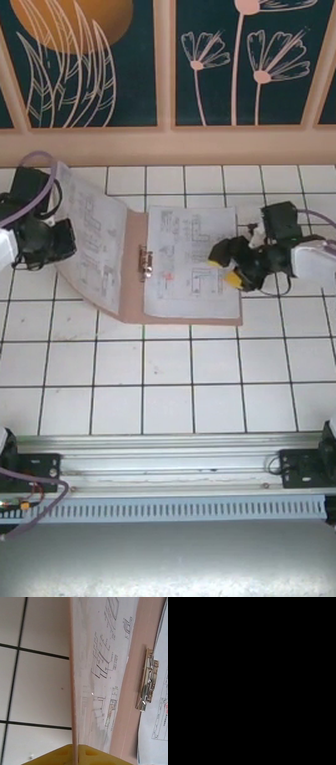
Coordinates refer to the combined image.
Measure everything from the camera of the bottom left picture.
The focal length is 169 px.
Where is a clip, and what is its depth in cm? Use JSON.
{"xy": [146, 686], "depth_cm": 27.4}
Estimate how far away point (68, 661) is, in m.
0.241
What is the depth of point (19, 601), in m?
0.220
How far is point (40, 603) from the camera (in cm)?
22.7
